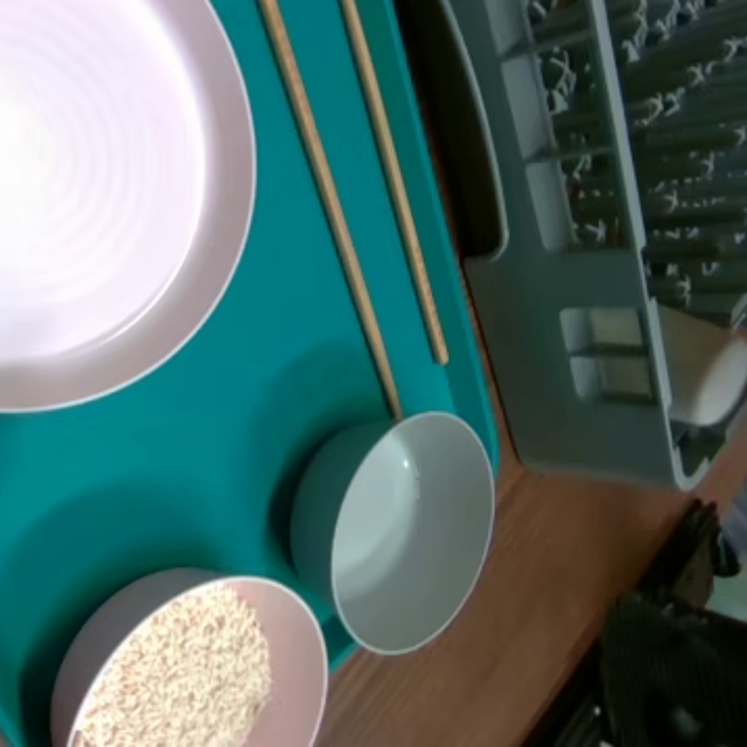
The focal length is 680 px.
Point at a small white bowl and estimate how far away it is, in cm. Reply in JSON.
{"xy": [395, 499], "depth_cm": 38.4}
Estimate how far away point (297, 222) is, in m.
0.326
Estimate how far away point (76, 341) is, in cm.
26.2
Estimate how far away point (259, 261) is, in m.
0.316
